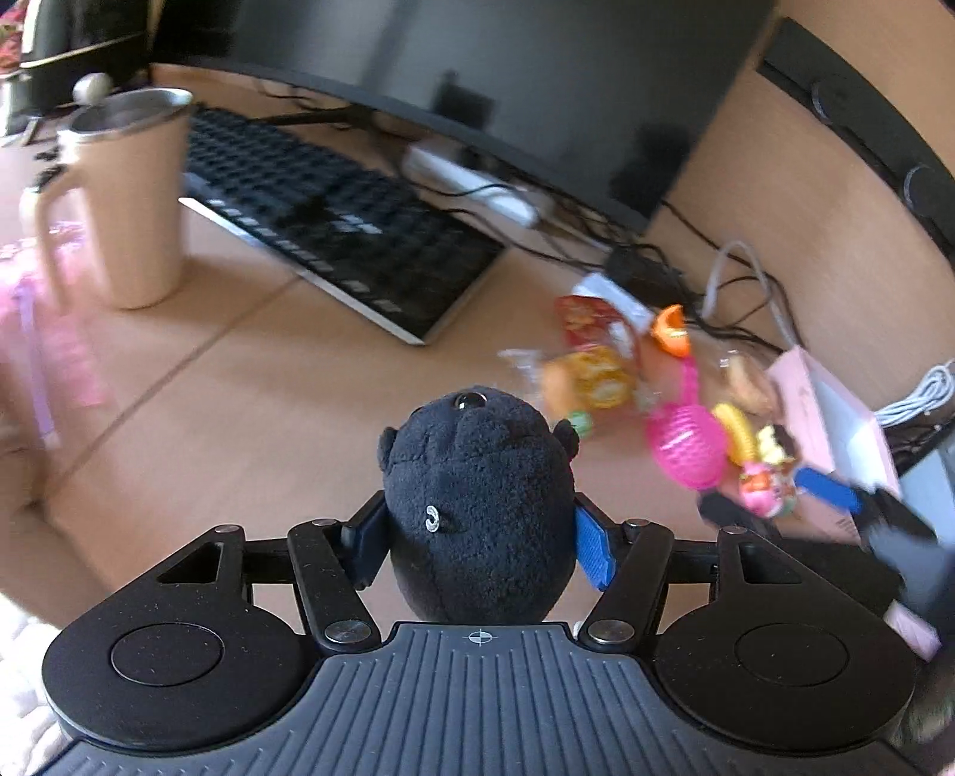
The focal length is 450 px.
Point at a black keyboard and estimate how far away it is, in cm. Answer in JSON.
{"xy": [335, 233], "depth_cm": 31.2}
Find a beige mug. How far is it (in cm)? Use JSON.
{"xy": [120, 203], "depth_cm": 17.8}
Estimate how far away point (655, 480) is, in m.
0.318
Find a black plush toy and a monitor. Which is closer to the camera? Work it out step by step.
Black plush toy: pixel (478, 496), depth ≈ 11.2 cm
Monitor: pixel (478, 78), depth ≈ 33.4 cm
Compare the depths: 11.2 < 33.4
Closer: black plush toy
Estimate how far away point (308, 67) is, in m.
0.363
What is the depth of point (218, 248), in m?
0.307
